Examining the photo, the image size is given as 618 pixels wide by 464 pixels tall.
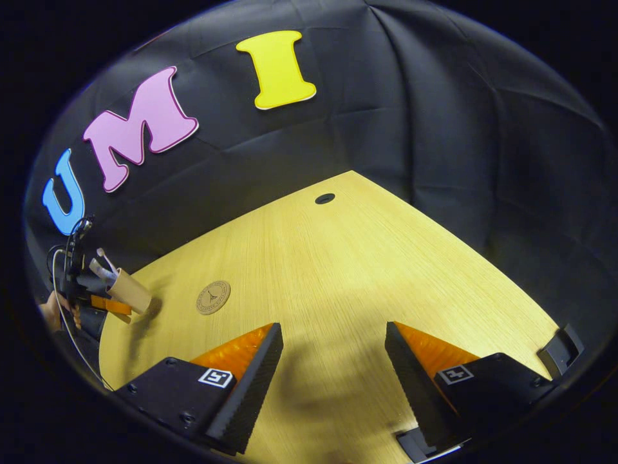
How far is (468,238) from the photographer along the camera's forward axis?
0.497 metres

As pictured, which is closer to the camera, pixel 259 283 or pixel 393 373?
pixel 393 373

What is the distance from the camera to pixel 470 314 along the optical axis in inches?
6.33

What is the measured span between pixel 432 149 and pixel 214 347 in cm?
69.3

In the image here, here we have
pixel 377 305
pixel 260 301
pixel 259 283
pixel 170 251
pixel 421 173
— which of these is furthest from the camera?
pixel 170 251

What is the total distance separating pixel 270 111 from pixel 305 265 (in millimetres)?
434

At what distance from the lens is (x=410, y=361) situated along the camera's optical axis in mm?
80

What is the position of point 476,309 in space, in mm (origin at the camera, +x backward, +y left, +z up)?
(-161, -189, -99)

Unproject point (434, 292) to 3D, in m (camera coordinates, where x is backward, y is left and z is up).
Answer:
(-0.208, -0.152, -0.083)

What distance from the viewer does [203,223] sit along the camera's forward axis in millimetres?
610

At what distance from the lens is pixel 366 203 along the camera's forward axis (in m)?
0.439

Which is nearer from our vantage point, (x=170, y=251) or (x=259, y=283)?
(x=259, y=283)

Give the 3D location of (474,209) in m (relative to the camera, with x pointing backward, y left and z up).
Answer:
(-0.442, -0.460, 0.078)

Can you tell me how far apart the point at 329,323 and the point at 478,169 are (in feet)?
1.756

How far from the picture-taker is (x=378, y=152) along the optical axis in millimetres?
553

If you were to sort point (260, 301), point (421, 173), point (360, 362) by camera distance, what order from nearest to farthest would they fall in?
point (360, 362)
point (260, 301)
point (421, 173)

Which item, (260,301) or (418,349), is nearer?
(418,349)

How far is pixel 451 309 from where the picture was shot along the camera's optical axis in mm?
178

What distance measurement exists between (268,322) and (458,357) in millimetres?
250

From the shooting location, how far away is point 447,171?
0.449 m

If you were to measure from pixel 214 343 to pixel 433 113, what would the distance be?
734 millimetres

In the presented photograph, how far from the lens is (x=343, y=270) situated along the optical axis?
30.2cm

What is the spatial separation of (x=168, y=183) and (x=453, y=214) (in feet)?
2.732
